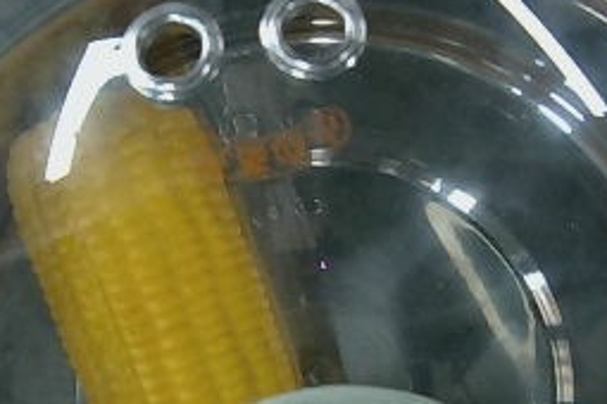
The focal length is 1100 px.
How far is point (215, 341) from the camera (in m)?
0.23
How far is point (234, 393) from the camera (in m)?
0.23
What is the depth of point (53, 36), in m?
0.21
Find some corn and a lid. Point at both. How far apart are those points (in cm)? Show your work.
Corn: pixel (139, 245), depth ~ 22.9 cm
Lid: pixel (282, 112), depth ~ 23.4 cm
Difference in the image plane ~ 4.1 cm
Depth difference = 23.4 - 22.9 = 0.5 cm
Total distance = sqrt(difference in the image plane**2 + depth difference**2) = sqrt(4.1**2 + 0.5**2) = 4.1 cm
